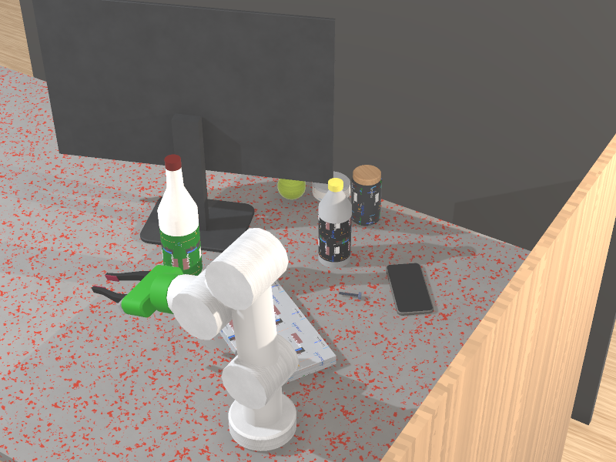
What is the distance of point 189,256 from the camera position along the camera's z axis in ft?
6.572

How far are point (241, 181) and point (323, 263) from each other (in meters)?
0.354

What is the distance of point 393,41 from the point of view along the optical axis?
2383 mm

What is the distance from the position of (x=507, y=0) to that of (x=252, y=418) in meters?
1.043

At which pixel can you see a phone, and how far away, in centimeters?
(409, 289), 206.0 centimeters

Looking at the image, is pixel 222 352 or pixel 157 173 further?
pixel 157 173

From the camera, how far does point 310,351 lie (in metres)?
1.901

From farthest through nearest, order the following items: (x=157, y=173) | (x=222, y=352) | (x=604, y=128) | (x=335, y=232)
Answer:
(x=157, y=173), (x=604, y=128), (x=335, y=232), (x=222, y=352)

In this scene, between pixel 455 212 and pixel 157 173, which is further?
pixel 455 212

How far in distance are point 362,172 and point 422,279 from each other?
269 millimetres

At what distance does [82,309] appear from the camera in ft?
6.646

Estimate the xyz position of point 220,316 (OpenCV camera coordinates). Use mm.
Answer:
(-134, 131, 1594)

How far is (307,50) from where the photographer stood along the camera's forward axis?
1.928 meters

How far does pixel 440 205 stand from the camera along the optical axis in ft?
8.416

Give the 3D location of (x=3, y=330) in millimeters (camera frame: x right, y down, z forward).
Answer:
(-581, 190, 1979)

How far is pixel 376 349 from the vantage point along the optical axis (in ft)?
6.355

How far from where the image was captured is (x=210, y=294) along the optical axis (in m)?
1.593

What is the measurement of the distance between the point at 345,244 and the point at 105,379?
55.0 centimetres

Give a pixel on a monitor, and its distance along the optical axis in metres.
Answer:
(192,95), 2.038 metres
